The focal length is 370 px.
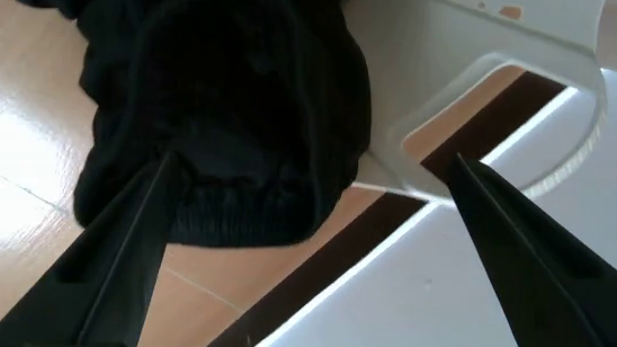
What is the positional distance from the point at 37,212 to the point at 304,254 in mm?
480

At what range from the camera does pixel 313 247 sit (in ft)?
2.443

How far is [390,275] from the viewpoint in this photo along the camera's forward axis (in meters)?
0.627

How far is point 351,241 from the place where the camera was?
0.724m

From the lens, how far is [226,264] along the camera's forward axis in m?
0.708

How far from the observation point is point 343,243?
2.403 feet

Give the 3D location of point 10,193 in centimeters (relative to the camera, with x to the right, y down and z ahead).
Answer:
(-45.2, 3.0, 51.8)

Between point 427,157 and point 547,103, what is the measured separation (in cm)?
20.9

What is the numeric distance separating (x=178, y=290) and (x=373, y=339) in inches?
15.10

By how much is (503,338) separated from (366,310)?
0.698 feet

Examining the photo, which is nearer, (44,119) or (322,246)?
(44,119)

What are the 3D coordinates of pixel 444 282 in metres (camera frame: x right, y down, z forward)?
(0.205, 0.165, 0.558)

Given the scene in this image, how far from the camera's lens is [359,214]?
744 mm

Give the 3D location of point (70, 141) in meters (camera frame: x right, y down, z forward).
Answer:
(-0.351, -0.048, 0.512)

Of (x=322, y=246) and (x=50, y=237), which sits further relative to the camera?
(x=322, y=246)

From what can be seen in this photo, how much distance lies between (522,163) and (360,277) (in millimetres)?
325

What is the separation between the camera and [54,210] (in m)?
0.549

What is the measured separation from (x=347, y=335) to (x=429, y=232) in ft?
0.729

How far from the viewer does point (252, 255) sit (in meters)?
0.715

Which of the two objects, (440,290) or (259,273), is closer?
(440,290)

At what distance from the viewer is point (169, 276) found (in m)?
0.677
